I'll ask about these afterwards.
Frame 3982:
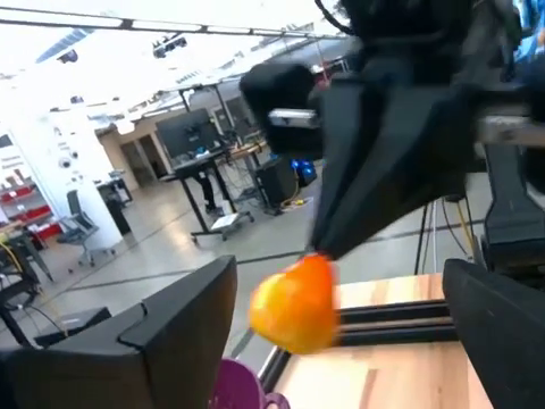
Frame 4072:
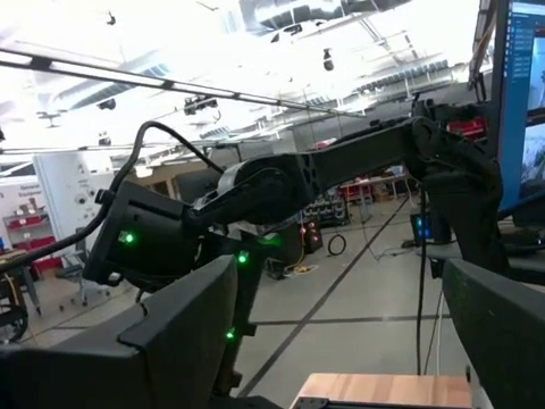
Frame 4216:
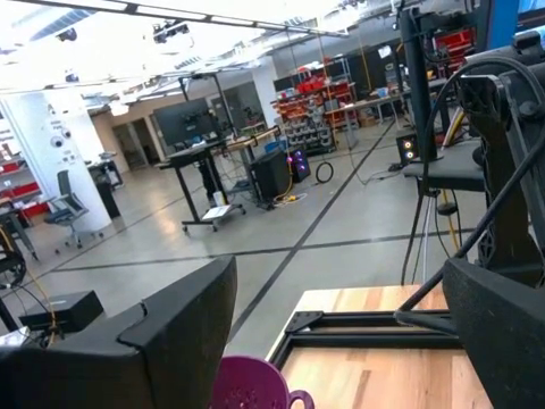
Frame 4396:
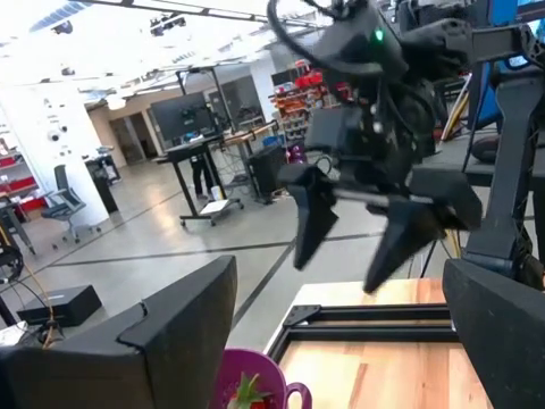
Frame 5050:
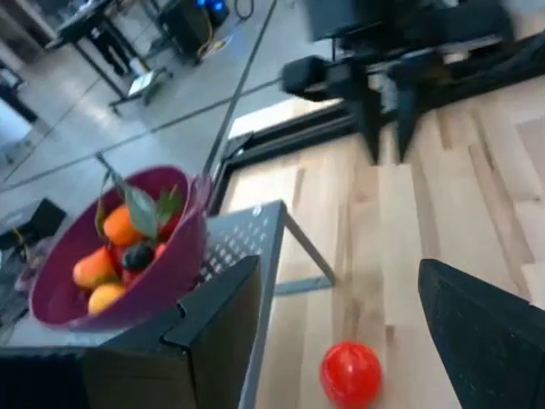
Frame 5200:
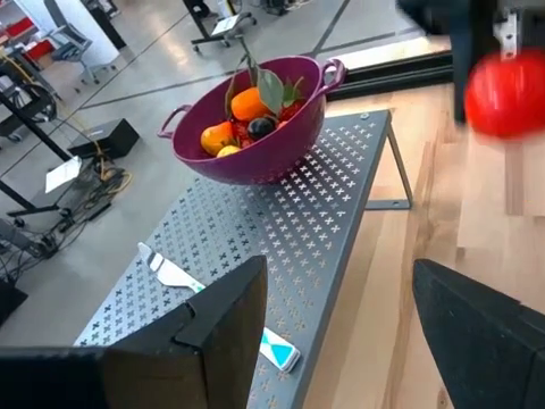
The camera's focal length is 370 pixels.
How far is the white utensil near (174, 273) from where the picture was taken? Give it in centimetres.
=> 32
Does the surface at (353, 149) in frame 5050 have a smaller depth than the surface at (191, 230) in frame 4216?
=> Yes
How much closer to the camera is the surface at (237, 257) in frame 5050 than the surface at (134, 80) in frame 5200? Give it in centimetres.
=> 419
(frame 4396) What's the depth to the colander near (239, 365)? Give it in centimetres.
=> 35
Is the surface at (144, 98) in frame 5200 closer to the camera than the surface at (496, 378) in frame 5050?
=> No
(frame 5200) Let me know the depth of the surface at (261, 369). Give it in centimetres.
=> 22
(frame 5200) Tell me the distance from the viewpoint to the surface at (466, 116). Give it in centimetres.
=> 22
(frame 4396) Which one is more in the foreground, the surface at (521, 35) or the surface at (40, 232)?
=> surface at (521, 35)
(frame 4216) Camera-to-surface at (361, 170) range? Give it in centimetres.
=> 475
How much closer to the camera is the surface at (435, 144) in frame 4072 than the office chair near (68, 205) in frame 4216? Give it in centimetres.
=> 472
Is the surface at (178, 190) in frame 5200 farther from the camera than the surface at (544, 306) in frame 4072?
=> Yes
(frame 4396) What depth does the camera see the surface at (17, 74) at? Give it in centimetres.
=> 458
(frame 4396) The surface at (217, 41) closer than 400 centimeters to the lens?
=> No
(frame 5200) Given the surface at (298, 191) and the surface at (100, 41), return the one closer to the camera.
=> surface at (298, 191)
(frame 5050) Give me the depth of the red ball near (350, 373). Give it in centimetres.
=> 30
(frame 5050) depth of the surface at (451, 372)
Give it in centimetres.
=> 8
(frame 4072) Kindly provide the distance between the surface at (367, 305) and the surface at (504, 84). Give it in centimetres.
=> 267
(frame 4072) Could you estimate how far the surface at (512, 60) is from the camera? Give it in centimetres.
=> 63
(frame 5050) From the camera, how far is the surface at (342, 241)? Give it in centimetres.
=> 45
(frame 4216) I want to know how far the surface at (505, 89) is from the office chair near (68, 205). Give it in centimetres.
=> 562
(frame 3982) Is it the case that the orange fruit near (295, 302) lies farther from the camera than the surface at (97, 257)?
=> No
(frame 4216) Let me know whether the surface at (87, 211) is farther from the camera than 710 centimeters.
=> No
